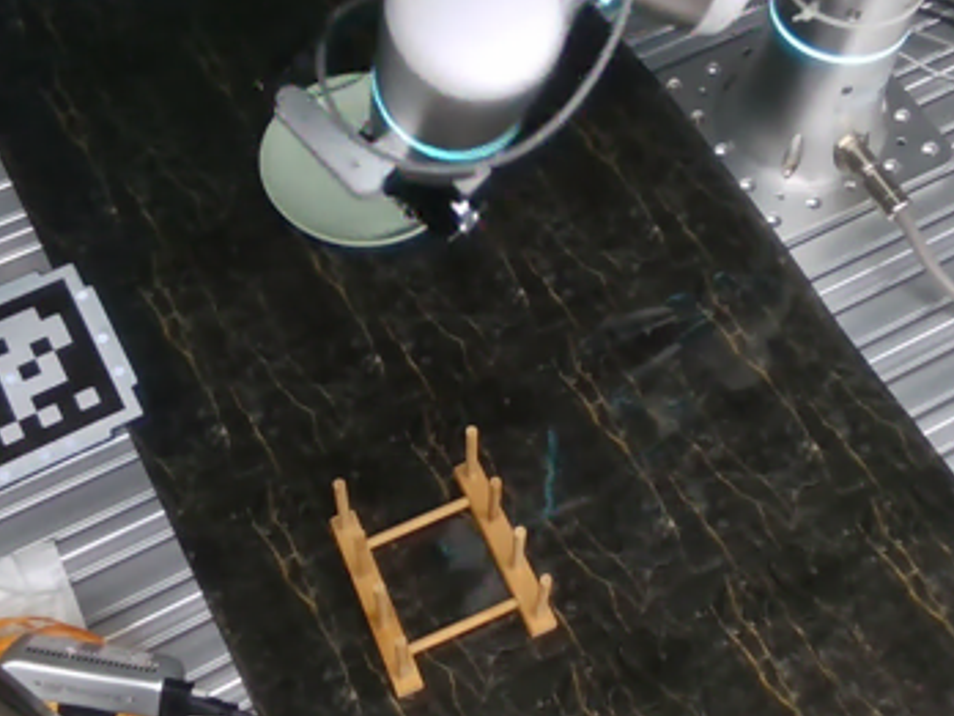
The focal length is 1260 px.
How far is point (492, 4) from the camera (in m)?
0.630
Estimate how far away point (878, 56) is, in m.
1.077
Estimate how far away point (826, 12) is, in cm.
103.8
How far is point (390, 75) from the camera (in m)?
0.697
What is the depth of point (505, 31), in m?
0.632
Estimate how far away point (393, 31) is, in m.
0.647
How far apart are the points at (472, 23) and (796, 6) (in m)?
0.517
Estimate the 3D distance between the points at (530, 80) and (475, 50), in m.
0.035
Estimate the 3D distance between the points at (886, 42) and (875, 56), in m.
0.016
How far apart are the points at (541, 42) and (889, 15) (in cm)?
50.5
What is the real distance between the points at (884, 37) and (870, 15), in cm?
3.6
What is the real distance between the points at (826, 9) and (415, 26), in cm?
52.1
